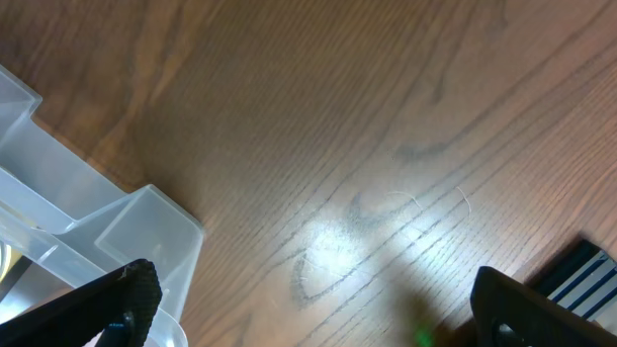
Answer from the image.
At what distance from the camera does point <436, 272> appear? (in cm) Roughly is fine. Approximately 32 cm.
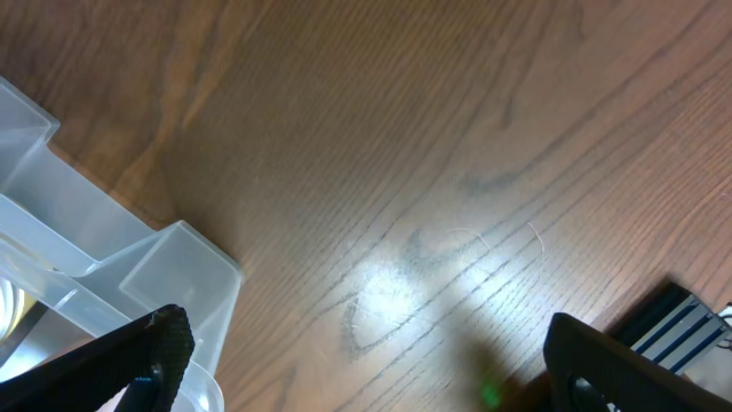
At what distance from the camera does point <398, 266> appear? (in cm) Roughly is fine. Approximately 30 cm.
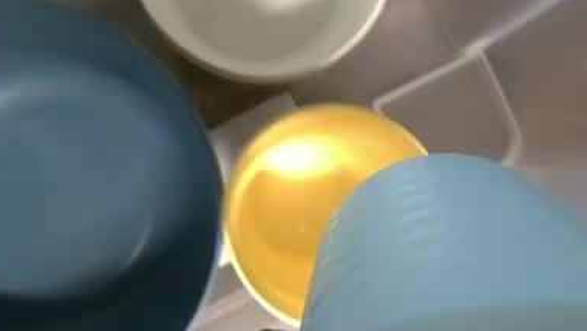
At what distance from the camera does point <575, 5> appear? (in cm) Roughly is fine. Approximately 32 cm.
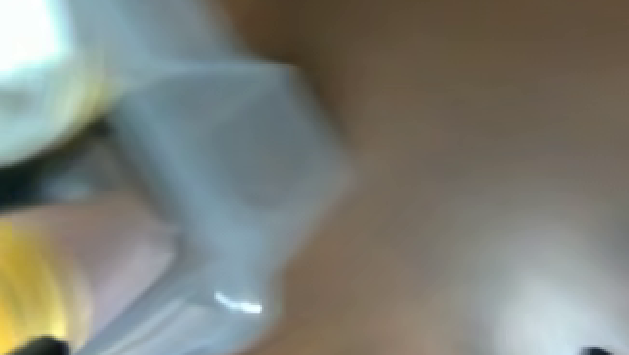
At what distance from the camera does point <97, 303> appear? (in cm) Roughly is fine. Approximately 28 cm.
